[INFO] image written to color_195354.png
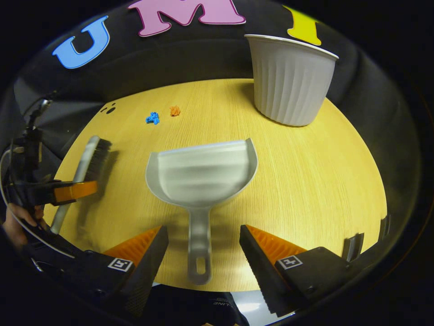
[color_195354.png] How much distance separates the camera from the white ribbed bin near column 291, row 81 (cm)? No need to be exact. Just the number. 22
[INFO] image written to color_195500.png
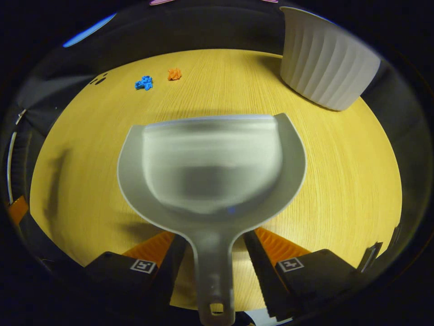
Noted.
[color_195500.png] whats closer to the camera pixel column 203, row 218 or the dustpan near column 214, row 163 pixel column 203, row 218
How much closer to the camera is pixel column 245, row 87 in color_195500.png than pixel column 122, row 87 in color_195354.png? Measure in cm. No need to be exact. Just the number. 26
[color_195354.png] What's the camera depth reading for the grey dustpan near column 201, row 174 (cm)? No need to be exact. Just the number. 27
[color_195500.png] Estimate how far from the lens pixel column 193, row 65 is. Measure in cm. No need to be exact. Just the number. 29
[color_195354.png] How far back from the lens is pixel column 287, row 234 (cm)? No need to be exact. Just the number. 19
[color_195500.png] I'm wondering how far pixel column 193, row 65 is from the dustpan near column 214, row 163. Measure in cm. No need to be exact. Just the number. 31
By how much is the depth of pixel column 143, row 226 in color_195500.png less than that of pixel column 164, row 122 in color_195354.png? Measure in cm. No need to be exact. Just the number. 24
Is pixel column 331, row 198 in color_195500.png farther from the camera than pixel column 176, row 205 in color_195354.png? nope
